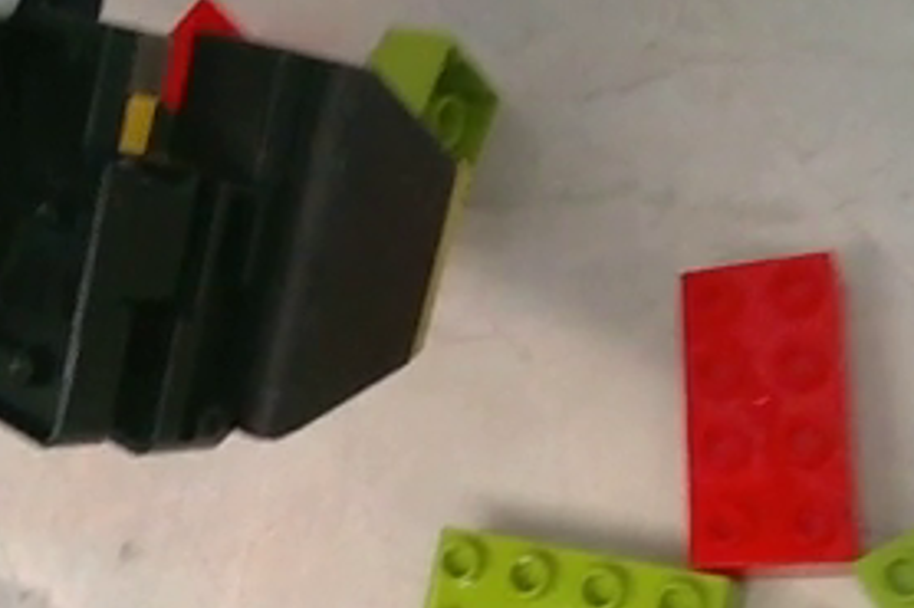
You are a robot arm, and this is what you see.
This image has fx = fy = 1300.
length the red plate please
Roughly is fine. Answer: Approx. 64 millimetres.
The red plate: how wide? Roughly is fine. Answer: Approx. 32 millimetres.
What is the distance between the camera and the red plate? Roughly is fine. Answer: Approx. 259 millimetres.
